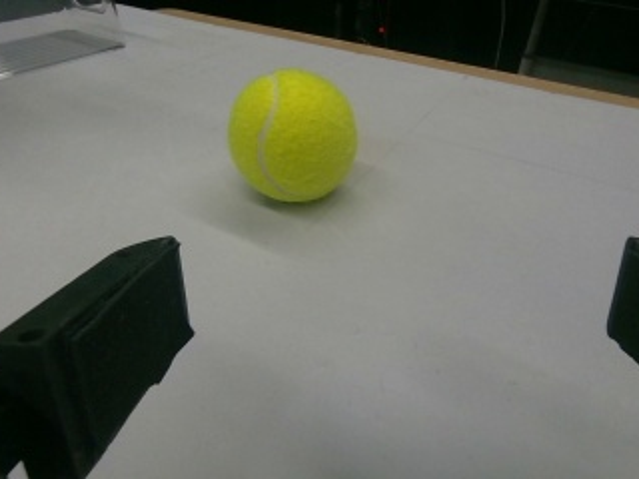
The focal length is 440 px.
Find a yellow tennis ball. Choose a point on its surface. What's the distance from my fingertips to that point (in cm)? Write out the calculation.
Where the fingertips would meet: pixel (395, 264), depth: about 11.2 cm
Yellow tennis ball: pixel (292, 122), depth: about 19.5 cm
Ahead = object depth - fingertip depth = 19.5 - 11.2 = 8.3 cm
Right of the fingertips: about -3.9 cm
Down from the fingertips: about -5.9 cm
Straight-line distance = sqrt(ahead^2 + right^2 + down^2) = sqrt(8.3^2 + (-3.9)^2 + (-5.9)^2) = 10.9 cm
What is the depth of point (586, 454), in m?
0.14
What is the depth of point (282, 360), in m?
0.16
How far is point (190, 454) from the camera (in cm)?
13.2
